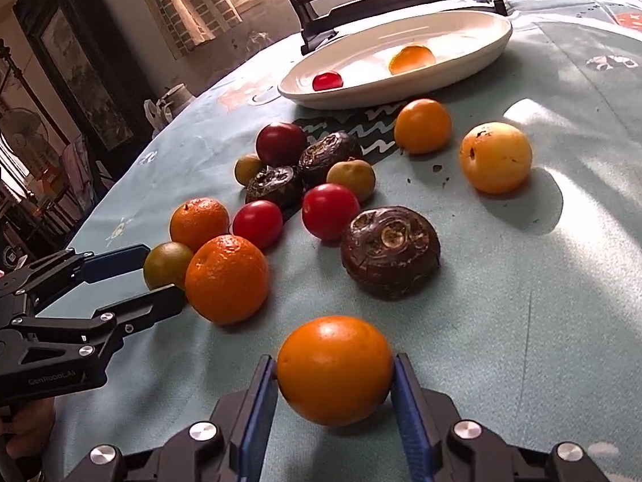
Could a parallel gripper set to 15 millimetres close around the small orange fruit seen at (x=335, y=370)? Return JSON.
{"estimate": false}

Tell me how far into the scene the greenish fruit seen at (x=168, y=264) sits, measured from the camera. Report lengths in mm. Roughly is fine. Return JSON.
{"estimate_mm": 199}

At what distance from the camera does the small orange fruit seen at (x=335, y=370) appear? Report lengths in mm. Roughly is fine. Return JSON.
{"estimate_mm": 98}

